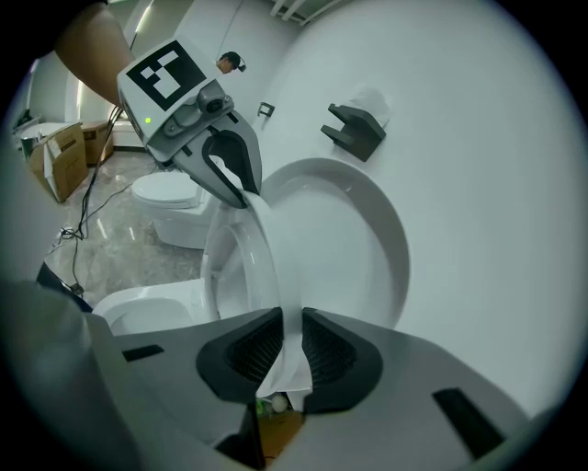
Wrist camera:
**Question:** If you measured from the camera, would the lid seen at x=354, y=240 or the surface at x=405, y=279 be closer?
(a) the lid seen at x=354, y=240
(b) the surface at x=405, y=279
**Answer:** (b) the surface at x=405, y=279

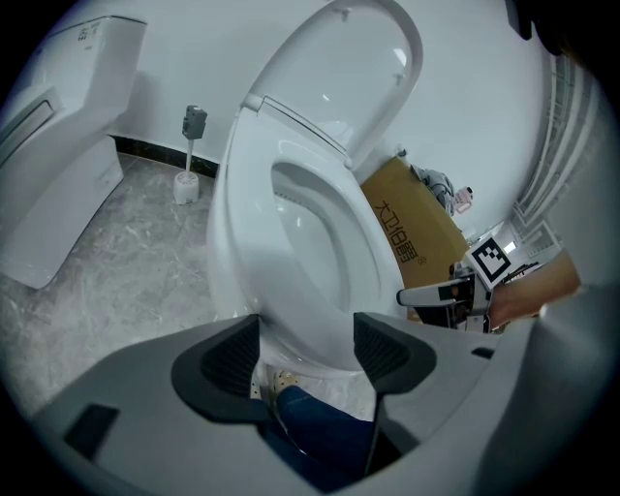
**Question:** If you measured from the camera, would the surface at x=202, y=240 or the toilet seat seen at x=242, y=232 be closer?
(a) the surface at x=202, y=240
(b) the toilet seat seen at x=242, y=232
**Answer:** (b) the toilet seat seen at x=242, y=232

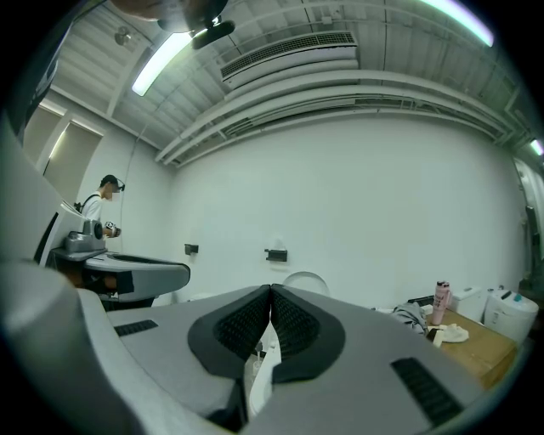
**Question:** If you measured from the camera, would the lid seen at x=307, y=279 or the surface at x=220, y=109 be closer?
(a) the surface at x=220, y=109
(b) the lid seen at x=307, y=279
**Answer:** (b) the lid seen at x=307, y=279

